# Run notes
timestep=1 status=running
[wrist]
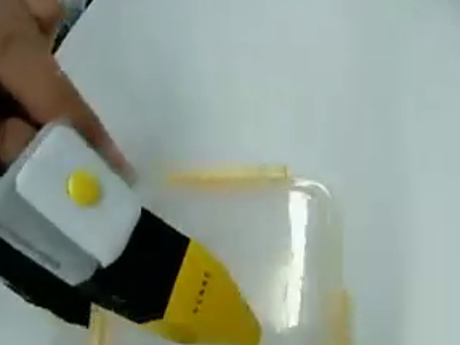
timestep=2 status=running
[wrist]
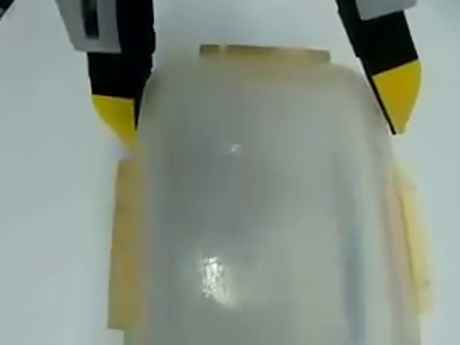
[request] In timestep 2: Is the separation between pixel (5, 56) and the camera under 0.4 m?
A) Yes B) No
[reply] A)
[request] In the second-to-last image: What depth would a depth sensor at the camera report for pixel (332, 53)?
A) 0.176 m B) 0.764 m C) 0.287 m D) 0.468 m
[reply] C)
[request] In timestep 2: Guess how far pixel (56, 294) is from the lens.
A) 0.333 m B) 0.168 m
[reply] B)
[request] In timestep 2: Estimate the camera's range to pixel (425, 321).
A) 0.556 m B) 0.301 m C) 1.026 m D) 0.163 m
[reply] D)
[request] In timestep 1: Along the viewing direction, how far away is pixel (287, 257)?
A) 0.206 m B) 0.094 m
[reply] A)
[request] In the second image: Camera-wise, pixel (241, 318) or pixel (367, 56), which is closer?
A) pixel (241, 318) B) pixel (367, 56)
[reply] B)
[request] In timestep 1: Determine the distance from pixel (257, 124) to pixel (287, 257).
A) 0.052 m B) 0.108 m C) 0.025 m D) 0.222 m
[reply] B)
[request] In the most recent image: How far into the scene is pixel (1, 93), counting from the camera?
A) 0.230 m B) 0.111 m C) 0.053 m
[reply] A)
